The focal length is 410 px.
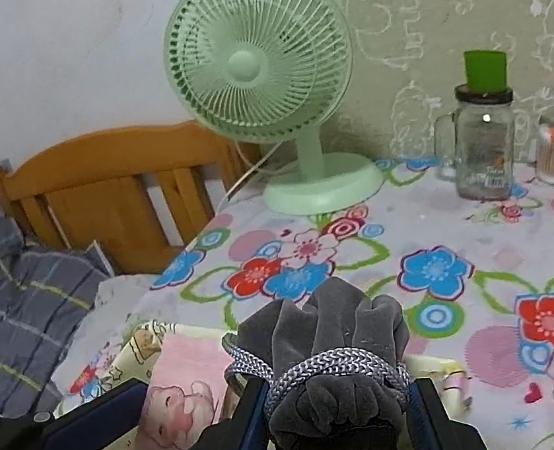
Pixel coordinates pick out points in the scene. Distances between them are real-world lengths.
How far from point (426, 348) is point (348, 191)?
0.898 feet

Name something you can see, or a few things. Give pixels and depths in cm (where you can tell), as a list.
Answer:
- glass jar mug (484, 146)
- table (475, 243): 39.6 cm
- grey velvet pouch (328, 357): 9.7 cm
- wipes (184, 395): 14.0 cm
- green fan (263, 78): 41.1 cm

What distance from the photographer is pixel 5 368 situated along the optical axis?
0.72m

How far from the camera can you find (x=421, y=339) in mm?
307

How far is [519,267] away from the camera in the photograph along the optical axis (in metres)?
0.35

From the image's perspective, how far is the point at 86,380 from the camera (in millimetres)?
362

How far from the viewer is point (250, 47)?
395 mm

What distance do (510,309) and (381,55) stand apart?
1.389 ft

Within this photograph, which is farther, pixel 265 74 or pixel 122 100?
pixel 122 100

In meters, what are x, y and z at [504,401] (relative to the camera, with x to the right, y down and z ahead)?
(0.158, 0.121, 0.233)

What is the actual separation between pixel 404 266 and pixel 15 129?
111.7 cm

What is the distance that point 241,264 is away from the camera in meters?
0.47

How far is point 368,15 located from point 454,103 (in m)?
0.18

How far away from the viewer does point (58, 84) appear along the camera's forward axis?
2.725 feet

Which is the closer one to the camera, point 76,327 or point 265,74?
point 265,74

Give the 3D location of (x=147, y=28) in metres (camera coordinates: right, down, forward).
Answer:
(-0.252, -0.375, 0.679)

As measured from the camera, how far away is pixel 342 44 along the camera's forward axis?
0.40m

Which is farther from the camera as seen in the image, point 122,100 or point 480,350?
point 122,100
